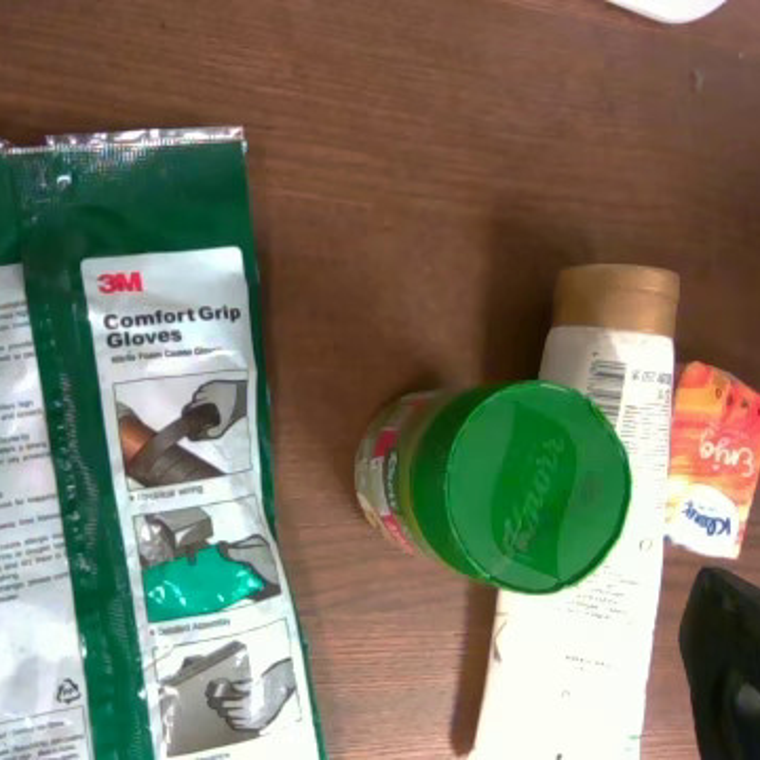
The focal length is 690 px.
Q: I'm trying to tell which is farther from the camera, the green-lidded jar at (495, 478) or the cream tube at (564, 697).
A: The cream tube
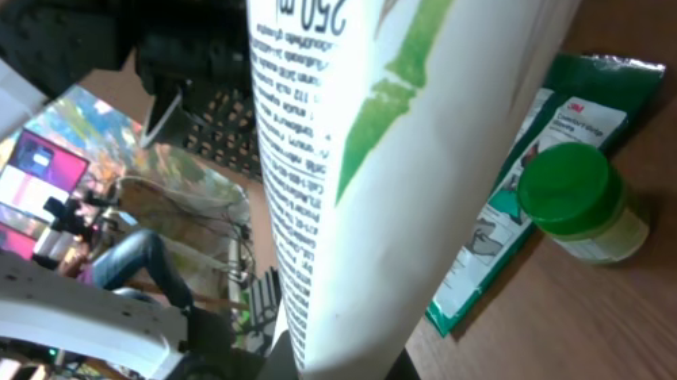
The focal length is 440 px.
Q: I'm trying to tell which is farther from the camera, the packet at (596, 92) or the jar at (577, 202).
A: The packet
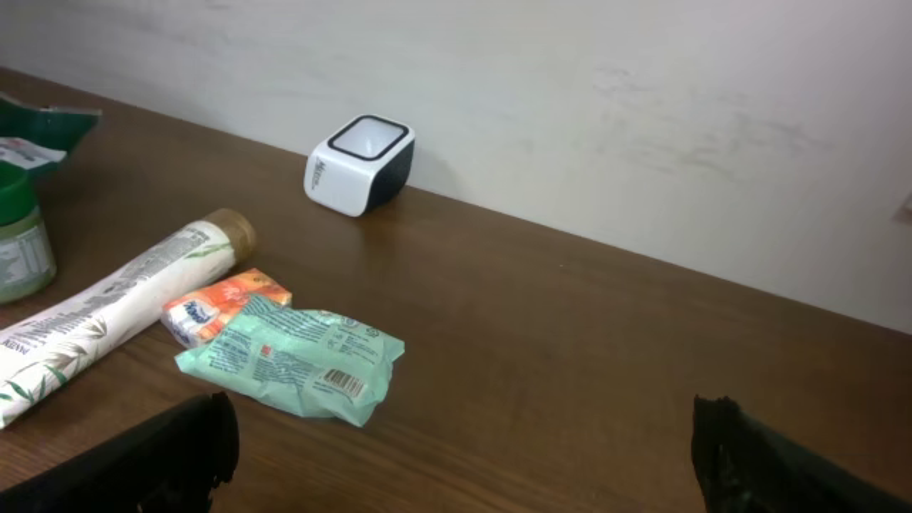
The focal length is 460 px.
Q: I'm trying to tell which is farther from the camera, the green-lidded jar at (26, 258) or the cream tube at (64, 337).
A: The green-lidded jar
